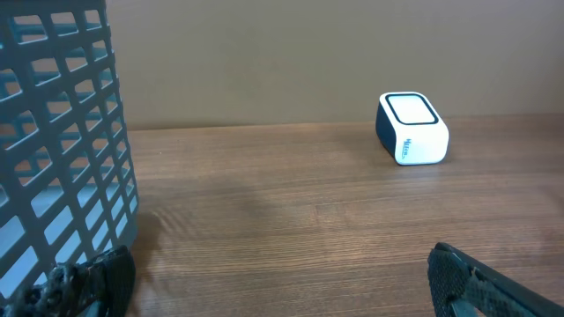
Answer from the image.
<question>What's the range from the camera to pixel (254, 113), in centimetres? No need to be exact.</question>
<answer>62 centimetres.</answer>
<question>Which one is more in the foreground, pixel (306, 202) or pixel (536, 54)?</question>
<answer>Pixel (306, 202).</answer>
<question>For this image, determine the depth of pixel (517, 86). Measure in centimetres. No need to be exact.</question>
<answer>63 centimetres.</answer>
<question>Does pixel (471, 139) or pixel (419, 118) sit farther from the camera?</question>
<answer>Pixel (471, 139).</answer>
<question>Estimate the distance between the camera and pixel (520, 258). Measure in centimetres. No need to be exact.</question>
<answer>30 centimetres.</answer>
<question>Any idea how far pixel (471, 139) is from pixel (517, 86), in centimetres? No need to be exact.</question>
<answer>21 centimetres.</answer>
<question>How far is it from pixel (419, 118) over to pixel (520, 258), in centimetres? No need to be exact.</question>
<answer>24 centimetres.</answer>
